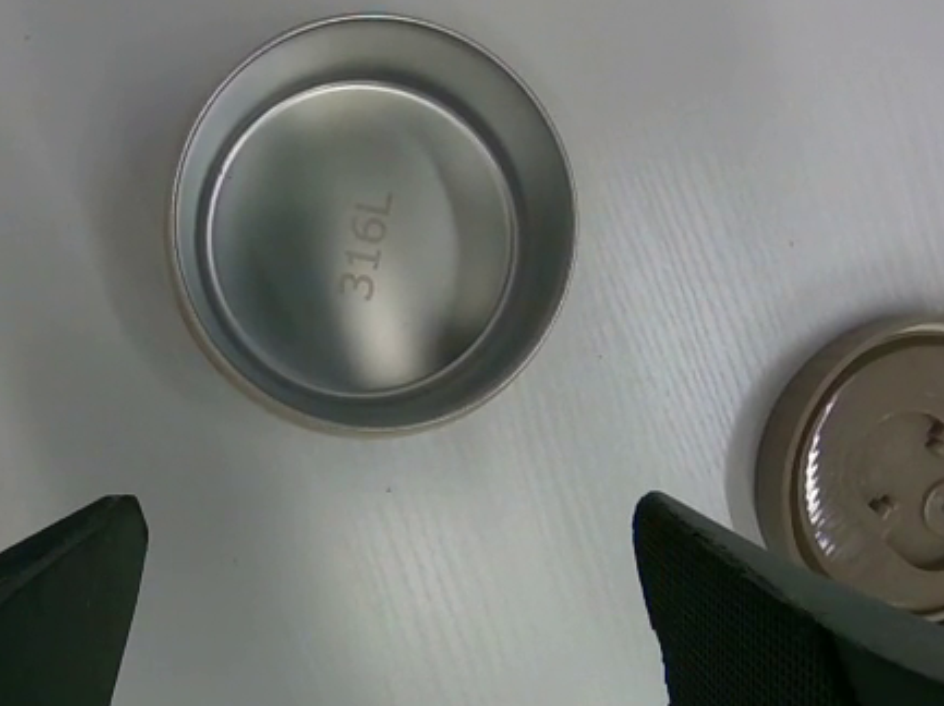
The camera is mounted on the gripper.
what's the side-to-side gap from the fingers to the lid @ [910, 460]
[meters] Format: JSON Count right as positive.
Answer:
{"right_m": 0.186}
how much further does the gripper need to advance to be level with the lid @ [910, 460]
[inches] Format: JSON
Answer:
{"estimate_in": 3.8}
